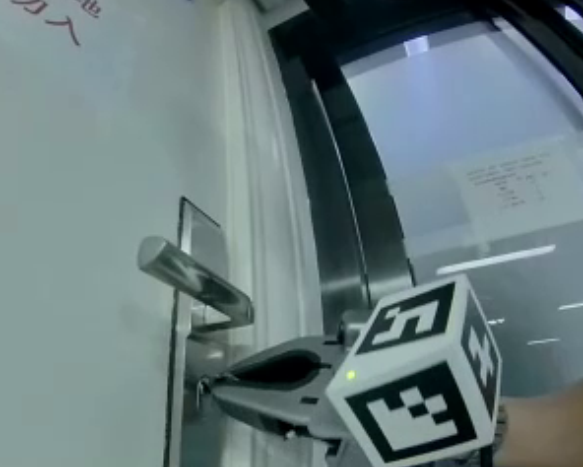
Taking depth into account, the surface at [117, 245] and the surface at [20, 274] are 0.08 m apart.
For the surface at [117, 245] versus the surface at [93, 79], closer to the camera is the surface at [117, 245].
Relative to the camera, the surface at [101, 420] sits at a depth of 0.14 m.
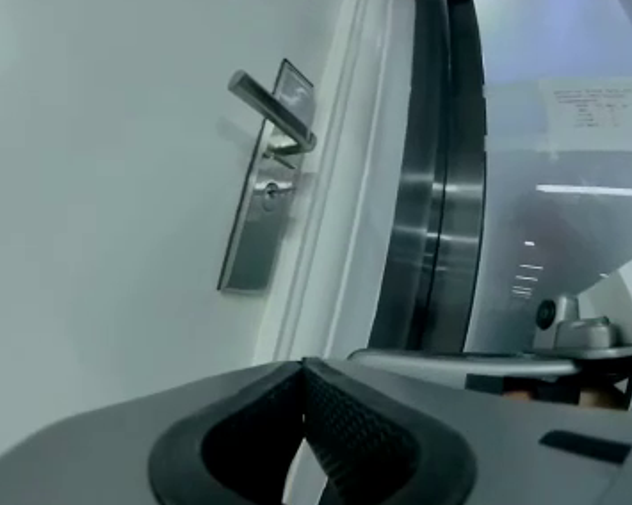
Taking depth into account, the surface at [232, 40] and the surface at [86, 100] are 0.19 m apart.
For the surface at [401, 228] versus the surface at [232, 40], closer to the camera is the surface at [232, 40].
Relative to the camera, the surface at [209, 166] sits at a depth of 0.27 m.
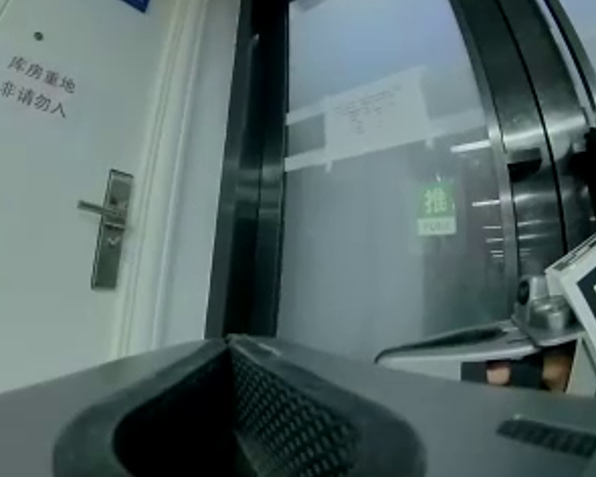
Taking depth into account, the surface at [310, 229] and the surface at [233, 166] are 0.35 m apart.
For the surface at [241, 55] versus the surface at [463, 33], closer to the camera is the surface at [463, 33].
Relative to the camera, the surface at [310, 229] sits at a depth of 0.97 m.
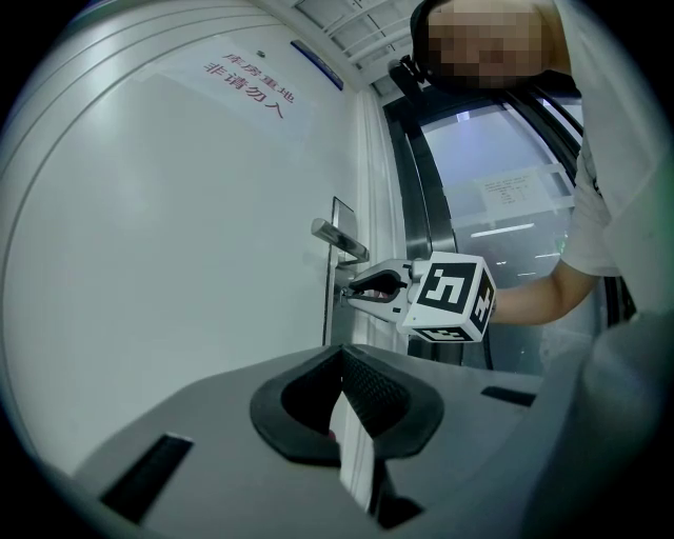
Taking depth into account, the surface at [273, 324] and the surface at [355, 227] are 0.26 m apart.
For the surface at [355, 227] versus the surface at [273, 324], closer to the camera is the surface at [273, 324].
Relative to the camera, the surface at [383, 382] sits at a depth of 0.07 m.
